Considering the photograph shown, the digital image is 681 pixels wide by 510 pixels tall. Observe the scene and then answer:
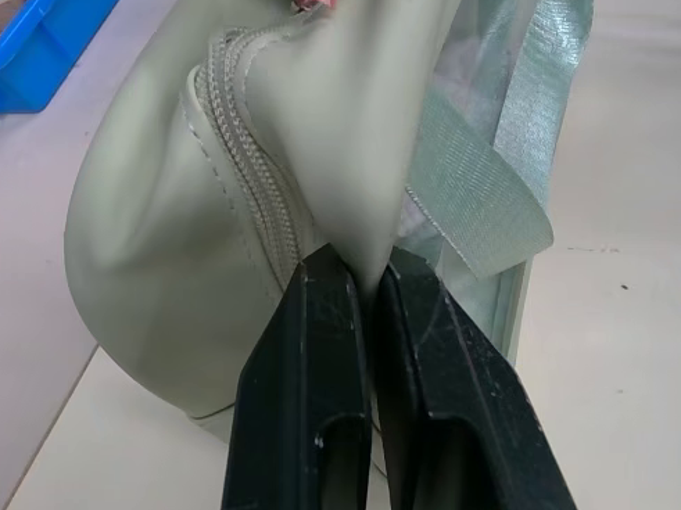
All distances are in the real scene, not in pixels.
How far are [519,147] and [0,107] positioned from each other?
1.356 ft

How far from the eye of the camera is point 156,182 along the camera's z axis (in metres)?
0.10

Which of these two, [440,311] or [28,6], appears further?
[28,6]

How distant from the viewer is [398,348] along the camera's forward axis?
6.9 cm

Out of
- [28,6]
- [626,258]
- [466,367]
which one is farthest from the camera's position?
[28,6]

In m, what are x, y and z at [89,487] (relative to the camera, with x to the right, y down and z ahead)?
(-0.110, 0.102, 0.235)

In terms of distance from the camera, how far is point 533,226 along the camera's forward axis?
0.14 metres

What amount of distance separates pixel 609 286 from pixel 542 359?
40 millimetres

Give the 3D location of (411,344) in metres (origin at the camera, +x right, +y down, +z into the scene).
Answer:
(0.009, 0.011, 0.068)

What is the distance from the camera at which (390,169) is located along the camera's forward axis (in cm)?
8.2

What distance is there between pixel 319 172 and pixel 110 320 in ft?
0.18

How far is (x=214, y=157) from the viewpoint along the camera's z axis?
0.325 ft

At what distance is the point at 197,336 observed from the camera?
0.12m

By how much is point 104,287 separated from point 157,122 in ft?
0.11

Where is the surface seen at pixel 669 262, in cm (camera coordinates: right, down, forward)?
(12.6, 0.3, 21.5)

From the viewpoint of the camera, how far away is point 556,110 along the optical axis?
17.9cm

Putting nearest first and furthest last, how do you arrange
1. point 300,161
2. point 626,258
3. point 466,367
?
point 466,367 → point 300,161 → point 626,258

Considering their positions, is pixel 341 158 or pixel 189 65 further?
pixel 189 65

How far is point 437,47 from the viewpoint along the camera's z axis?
93 millimetres

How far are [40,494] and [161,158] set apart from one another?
8.32 inches

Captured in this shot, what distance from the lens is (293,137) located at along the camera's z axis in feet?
0.29

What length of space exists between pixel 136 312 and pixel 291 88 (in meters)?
0.06
